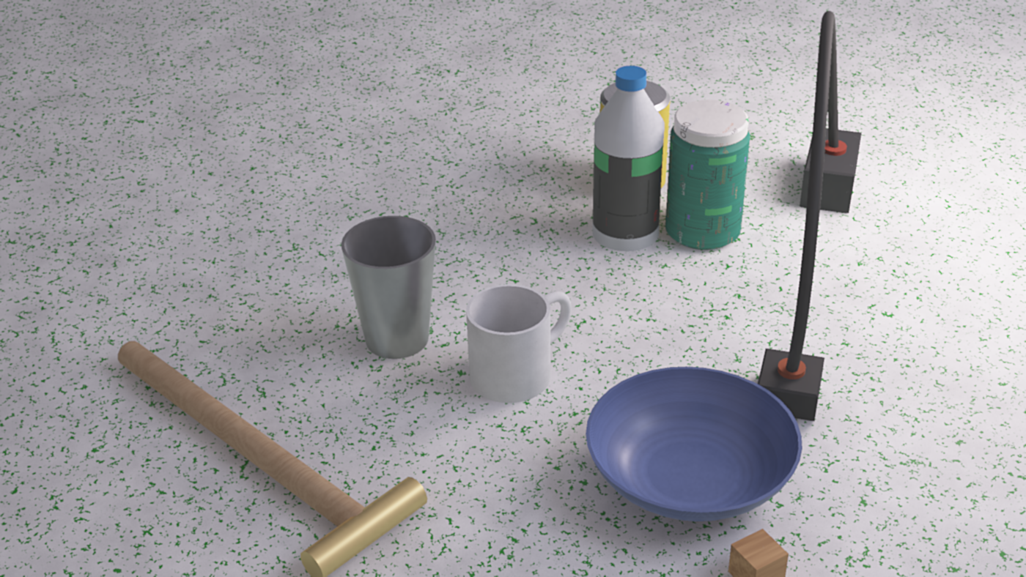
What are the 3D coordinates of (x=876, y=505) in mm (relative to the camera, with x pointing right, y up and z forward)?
(293, -176, 1110)

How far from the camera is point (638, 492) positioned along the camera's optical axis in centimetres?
111.6

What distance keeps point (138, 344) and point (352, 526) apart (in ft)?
1.05

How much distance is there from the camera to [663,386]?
3.889ft

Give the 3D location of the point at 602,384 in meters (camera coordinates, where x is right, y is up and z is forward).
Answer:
(0.080, -0.087, 1.238)

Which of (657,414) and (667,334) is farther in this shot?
(667,334)

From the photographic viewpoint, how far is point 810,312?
51.90 inches

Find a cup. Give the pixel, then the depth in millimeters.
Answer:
[392,289], 1214 millimeters

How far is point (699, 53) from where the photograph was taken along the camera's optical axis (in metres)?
1.76

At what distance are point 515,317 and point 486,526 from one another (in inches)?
8.85

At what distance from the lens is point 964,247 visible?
1.40m

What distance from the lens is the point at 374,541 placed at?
107.8cm

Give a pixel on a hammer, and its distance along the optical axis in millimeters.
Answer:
(283, 468), 1124 millimeters

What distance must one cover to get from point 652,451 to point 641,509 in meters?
0.07

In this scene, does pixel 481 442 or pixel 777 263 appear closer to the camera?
pixel 481 442

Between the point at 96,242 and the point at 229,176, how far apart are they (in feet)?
0.57

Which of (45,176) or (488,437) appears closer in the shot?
(488,437)

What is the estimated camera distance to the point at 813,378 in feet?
3.91

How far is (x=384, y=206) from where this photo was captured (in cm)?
148.4
